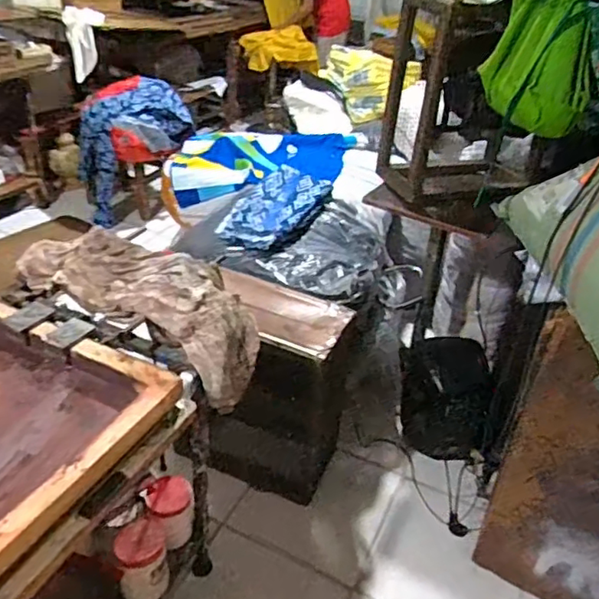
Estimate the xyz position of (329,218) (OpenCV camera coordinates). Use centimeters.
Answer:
(10.8, -28.3, 199.7)

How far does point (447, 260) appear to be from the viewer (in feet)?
7.61

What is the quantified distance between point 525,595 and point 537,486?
0.33m

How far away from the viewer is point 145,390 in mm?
1016

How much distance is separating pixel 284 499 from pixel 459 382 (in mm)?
697

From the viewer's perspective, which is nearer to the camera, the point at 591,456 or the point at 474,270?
the point at 591,456

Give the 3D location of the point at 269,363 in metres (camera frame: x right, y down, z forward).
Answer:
(-0.090, 0.196, 1.875)

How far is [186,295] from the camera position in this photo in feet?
4.00

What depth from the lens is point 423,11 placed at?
160.7 cm

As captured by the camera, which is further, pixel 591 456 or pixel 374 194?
pixel 374 194

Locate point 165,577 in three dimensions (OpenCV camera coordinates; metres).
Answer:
(-0.288, 0.604, 1.362)

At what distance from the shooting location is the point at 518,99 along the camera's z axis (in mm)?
1222

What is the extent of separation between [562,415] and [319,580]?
779 mm

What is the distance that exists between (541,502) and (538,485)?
5.4 centimetres

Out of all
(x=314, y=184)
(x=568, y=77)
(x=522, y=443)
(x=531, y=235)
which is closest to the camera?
(x=568, y=77)

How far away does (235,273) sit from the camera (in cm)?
165.9

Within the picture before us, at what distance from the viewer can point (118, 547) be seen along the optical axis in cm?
129.4

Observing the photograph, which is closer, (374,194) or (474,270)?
(374,194)

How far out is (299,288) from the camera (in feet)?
5.56

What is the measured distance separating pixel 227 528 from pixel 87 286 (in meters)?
0.83

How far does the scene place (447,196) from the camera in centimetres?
176.3

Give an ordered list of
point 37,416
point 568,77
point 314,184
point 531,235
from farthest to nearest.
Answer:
point 314,184, point 531,235, point 568,77, point 37,416

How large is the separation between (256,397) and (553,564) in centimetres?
93.6
